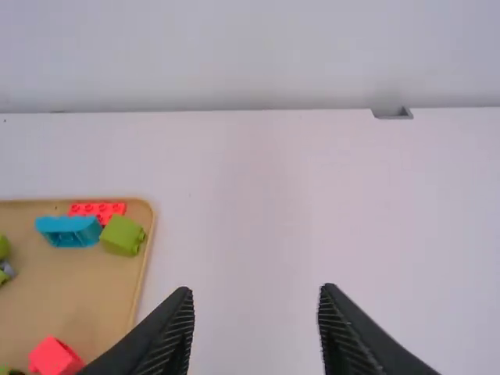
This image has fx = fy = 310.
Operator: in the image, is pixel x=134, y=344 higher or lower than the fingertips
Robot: lower
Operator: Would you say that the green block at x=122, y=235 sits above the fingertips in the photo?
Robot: yes
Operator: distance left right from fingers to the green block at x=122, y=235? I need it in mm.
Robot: 141 mm to the left
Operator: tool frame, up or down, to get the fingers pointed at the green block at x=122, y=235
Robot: down
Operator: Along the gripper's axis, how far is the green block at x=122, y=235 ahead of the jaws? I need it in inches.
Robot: 7.6 in
